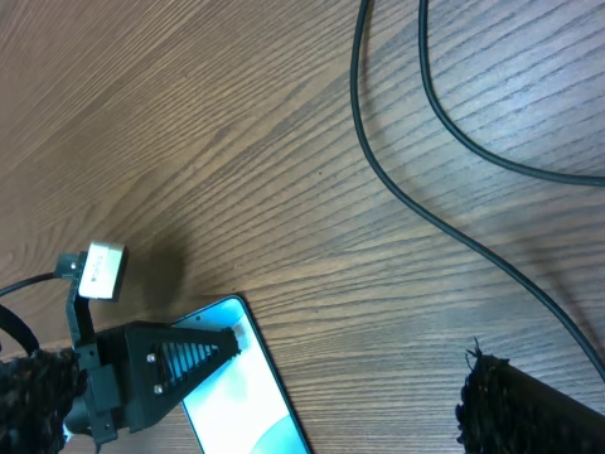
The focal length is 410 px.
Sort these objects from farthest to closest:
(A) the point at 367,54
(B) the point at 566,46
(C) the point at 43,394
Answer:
(A) the point at 367,54 > (B) the point at 566,46 > (C) the point at 43,394

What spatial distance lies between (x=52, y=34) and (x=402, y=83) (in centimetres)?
37.0

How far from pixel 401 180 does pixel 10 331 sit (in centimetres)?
27.3

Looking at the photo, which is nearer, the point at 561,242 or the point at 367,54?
the point at 561,242

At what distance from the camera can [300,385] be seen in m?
0.315

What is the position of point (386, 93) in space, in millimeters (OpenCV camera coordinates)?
(52, -84, 262)

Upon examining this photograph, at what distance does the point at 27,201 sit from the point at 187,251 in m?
0.253

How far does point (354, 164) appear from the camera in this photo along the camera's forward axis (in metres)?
0.276

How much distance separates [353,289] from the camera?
28.7cm

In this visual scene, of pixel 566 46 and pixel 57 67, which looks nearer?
pixel 566 46

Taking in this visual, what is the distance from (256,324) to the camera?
327mm

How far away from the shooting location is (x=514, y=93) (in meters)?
0.231

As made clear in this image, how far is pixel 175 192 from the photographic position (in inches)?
13.78

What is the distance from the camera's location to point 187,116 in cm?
33.6

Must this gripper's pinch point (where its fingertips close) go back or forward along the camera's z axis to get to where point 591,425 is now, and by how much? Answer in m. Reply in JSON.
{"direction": "back", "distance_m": 0.029}

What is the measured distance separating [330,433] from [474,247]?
0.601 ft

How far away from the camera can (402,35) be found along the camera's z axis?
0.253 metres

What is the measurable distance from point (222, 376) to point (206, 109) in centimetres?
22.2

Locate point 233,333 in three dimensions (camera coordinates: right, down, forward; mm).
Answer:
(-54, 82, 314)

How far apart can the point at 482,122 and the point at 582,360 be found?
141 mm

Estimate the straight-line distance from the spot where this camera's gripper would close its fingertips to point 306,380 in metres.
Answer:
0.233

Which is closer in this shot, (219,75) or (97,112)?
(219,75)

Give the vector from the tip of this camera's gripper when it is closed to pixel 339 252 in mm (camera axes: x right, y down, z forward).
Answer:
(33, -16, 194)

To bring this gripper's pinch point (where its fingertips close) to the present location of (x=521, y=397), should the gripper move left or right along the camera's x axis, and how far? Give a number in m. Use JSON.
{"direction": "right", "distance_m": 0.048}

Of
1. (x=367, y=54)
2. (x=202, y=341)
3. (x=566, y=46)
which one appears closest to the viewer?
(x=566, y=46)

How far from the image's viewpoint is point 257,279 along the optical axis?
0.321m

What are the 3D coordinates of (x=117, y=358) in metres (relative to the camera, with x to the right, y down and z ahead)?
(-0.124, 0.088, 0.264)
